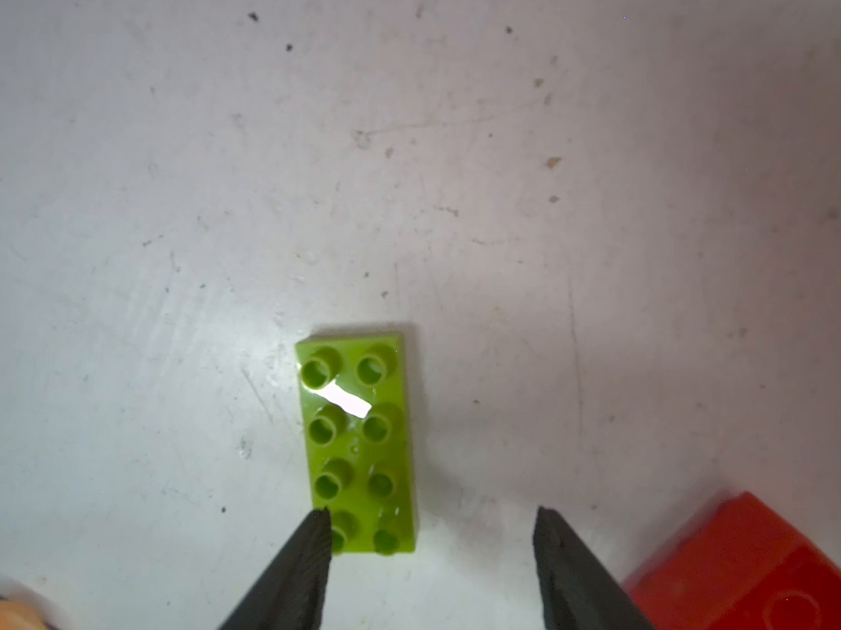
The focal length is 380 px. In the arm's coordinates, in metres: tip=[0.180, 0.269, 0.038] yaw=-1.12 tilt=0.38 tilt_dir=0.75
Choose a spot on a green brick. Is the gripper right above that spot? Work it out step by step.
Green brick: at (359, 442)
Where the gripper would land: (434, 472)
Gap right in the picture ≈ -0.021 m
Gap up in the picture ≈ 0.014 m
Picture right, in the arm's axes = (cos(yaw), sin(yaw)) = (cos(-1.12), sin(-1.12)) = (0.436, -0.900)
Picture up, in the arm's axes = (-sin(yaw), cos(yaw)) = (0.900, 0.436)
Move = gap right × picture right + gap up × picture up = -0.021 × (0.436, -0.900) + 0.014 × (0.900, 0.436) = (0.003, 0.025) m
New position = tip + move = (0.180, 0.269) + (0.003, 0.025) = (0.183, 0.294) m
Length of the move = √(0.003² + 0.025²) = 0.025 m
Lined up (within 0.02 m)? 0.025 ≥ 0.02, so no
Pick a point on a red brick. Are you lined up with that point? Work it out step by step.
Red brick: at (757, 582)
Where the gripper would land: (434, 472)
Gap right in the picture ≈ 0.082 m
Gap up in the picture ≈ -0.011 m
Picture right, in the arm's axes = (cos(yaw), sin(yaw)) = (cos(-1.12), sin(-1.12)) = (0.436, -0.900)
Picture up, in the arm's axes = (-sin(yaw), cos(yaw)) = (0.900, 0.436)
Move = gap right × picture right + gap up × picture up = 0.082 × (0.436, -0.900) + (-0.011) × (0.900, 0.436) = (0.026, -0.079) m
New position = tip + move = (0.180, 0.269) + (0.026, -0.079) = (0.206, 0.190) m
Length of the move = √(0.026² + (-0.079)²) = 0.083 m
Lined up (within 0.02 m)? 0.083 ≥ 0.02, so no
